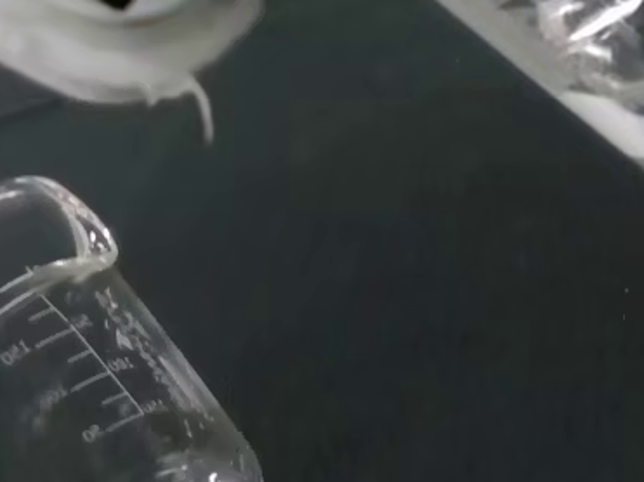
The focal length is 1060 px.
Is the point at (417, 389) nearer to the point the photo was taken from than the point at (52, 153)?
Yes.

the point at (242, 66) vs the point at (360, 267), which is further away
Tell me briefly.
I think the point at (242, 66).

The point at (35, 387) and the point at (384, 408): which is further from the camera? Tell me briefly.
The point at (384, 408) is further away.

